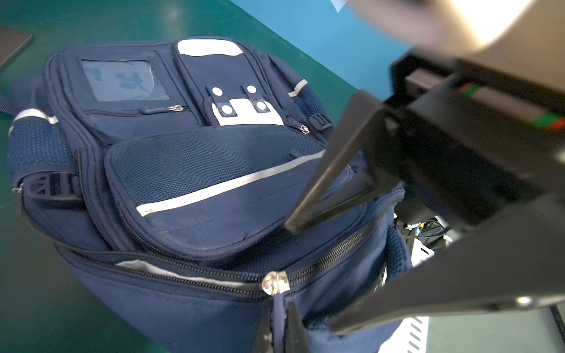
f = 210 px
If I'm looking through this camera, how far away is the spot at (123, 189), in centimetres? 14.7 centimetres
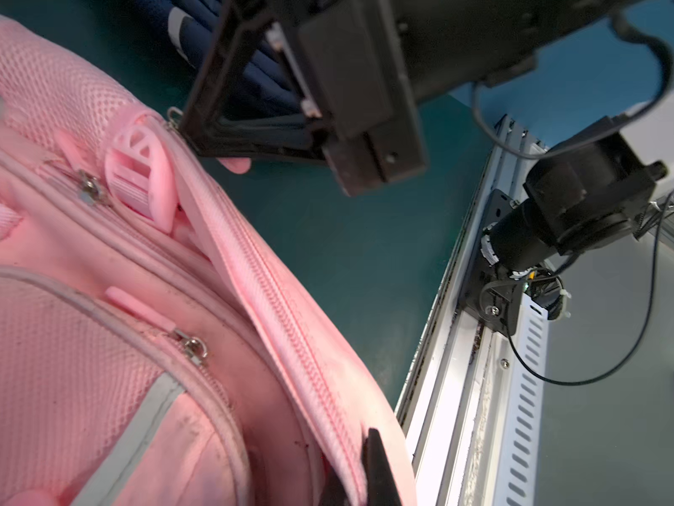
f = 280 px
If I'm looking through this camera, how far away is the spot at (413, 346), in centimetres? 25.0 centimetres
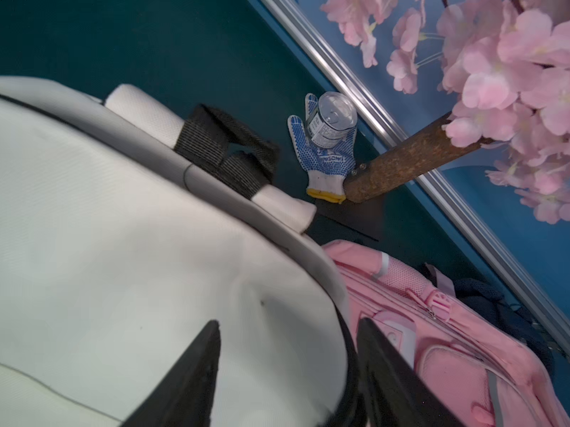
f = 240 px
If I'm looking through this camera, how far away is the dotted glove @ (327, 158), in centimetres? 45.3 centimetres
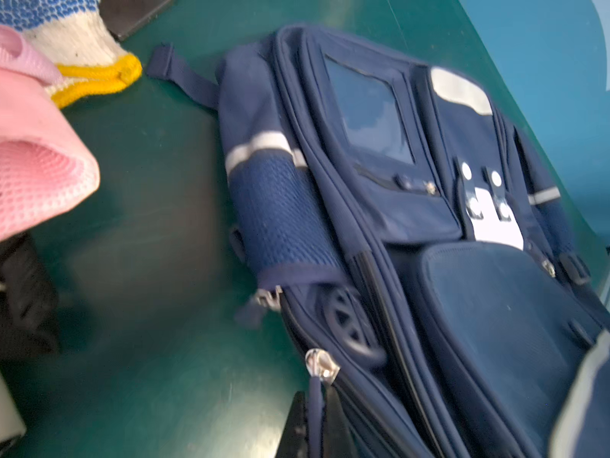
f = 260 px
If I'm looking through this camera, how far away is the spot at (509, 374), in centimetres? 11.7 centimetres
